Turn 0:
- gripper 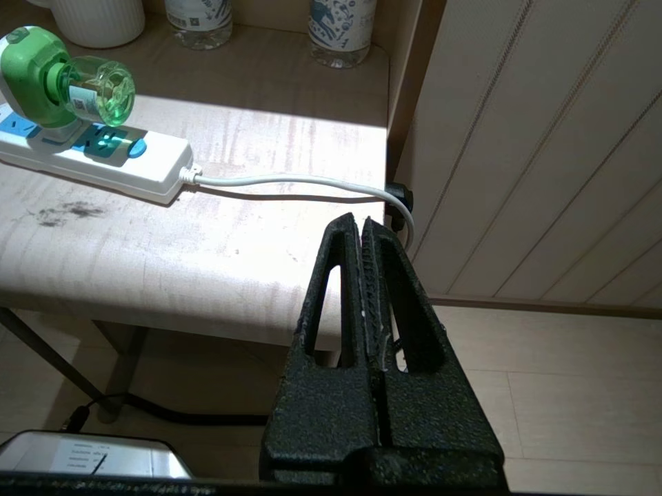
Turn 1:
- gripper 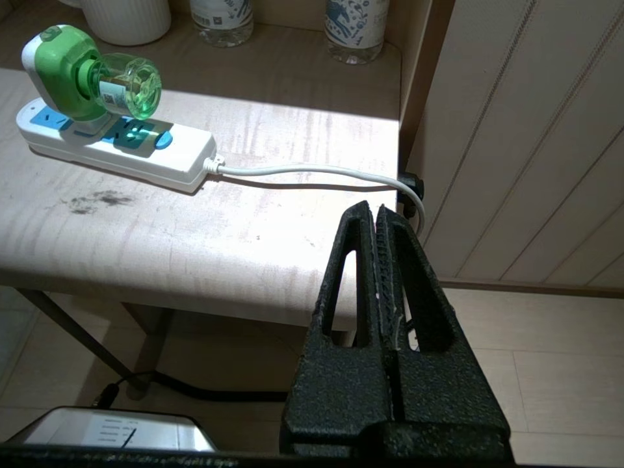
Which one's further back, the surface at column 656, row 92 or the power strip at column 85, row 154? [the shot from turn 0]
Probably the surface at column 656, row 92.

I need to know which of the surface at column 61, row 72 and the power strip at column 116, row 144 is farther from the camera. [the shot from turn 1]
I'd go with the power strip at column 116, row 144.

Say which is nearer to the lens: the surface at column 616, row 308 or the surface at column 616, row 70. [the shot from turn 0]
The nearer one is the surface at column 616, row 70.

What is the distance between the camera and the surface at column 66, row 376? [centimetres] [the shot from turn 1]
Approximately 108.0 cm.

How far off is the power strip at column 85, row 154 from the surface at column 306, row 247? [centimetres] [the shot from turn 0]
Approximately 19.7 cm.

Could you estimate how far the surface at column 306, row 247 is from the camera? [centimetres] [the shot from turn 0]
Its depth is about 37.0 cm.

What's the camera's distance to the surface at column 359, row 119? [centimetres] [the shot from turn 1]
44.6 cm, roughly.

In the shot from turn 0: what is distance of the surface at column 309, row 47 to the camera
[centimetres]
51.5 cm, roughly.

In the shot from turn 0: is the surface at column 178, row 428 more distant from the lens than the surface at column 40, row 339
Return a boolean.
True

